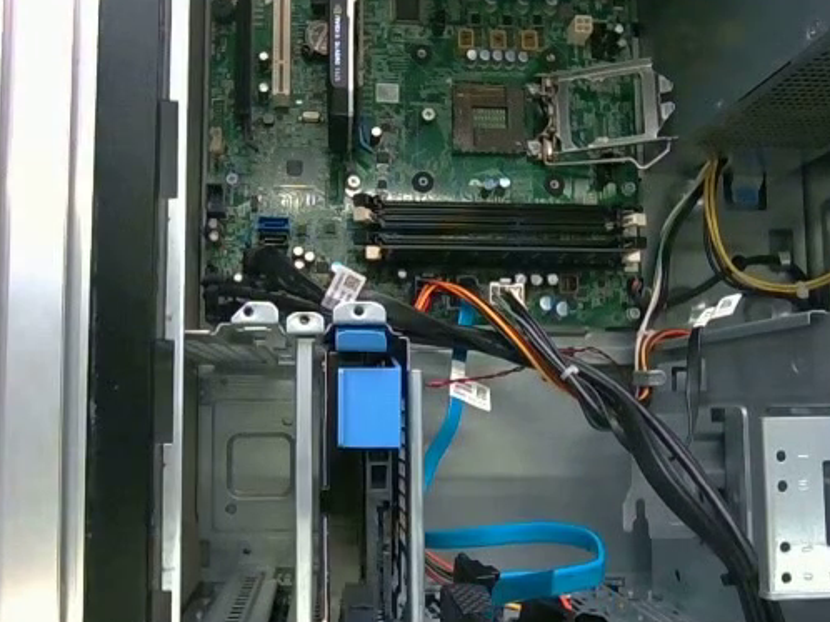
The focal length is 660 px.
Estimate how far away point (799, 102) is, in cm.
30.1
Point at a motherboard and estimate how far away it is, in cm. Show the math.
Position in the image: (422, 110)
Edge pixels: (209, 130), (643, 141)
Size in the image = sqrt((643 - 209)^2 + (141 - 130)^2) = 434 px
True size: about 23.5 cm
Depth = focal length * true size / size in the image = 660 * 23.5 / 434 = 35.7 cm
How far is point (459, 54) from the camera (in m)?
0.373
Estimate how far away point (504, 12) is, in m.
0.379
